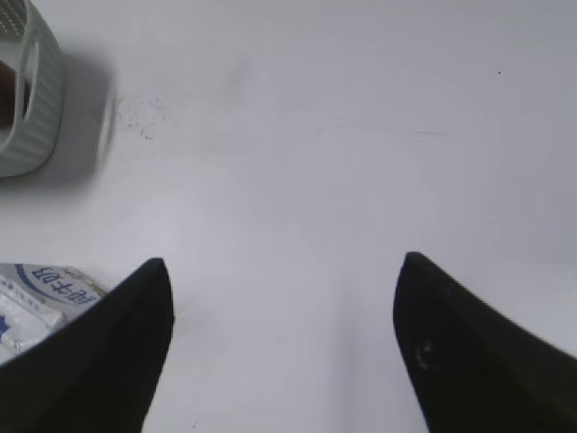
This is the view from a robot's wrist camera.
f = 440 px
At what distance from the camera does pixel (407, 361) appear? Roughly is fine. 12 cm
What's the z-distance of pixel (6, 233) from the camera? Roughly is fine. 38 cm
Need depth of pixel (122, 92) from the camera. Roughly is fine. 41 cm
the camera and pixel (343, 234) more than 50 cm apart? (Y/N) N
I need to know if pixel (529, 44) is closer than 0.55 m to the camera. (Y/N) Y
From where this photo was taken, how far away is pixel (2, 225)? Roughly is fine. 38 cm
